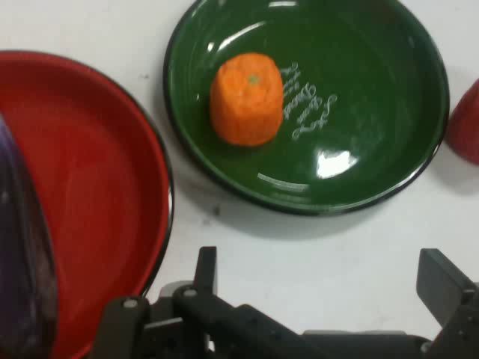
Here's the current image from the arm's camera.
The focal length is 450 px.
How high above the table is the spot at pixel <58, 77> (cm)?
Its height is 2.6 centimeters.
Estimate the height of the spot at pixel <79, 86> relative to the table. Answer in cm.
Its height is 2.5 centimeters.
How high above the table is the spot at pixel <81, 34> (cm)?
It's 0.0 centimeters up.
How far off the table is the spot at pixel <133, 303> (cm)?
It's 20.7 centimeters up.
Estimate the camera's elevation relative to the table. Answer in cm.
It's 33.3 centimeters up.
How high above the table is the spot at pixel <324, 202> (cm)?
It's 2.3 centimeters up.
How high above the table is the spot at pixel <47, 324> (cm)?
Its height is 1.5 centimeters.
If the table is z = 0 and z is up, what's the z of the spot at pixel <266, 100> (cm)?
It's 4.7 centimeters up.
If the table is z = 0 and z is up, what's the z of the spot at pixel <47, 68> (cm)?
It's 3.0 centimeters up.
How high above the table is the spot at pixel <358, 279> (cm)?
It's 0.0 centimeters up.
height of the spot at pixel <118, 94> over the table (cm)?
Its height is 3.5 centimeters.
